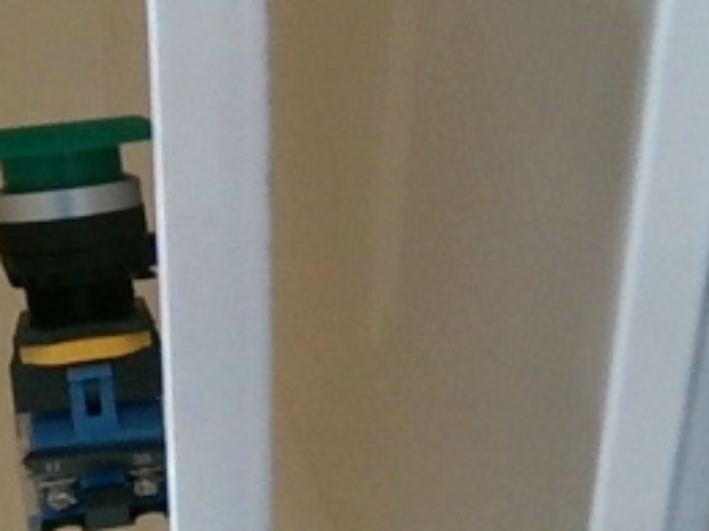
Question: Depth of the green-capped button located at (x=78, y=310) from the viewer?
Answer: 0.221 m

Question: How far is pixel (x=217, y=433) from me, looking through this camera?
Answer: 0.113 m

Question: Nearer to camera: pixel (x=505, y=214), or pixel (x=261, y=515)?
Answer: pixel (x=261, y=515)

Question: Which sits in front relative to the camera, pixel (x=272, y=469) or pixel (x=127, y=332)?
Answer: pixel (x=272, y=469)

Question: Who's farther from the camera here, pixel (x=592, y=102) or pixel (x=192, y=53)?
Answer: pixel (x=592, y=102)

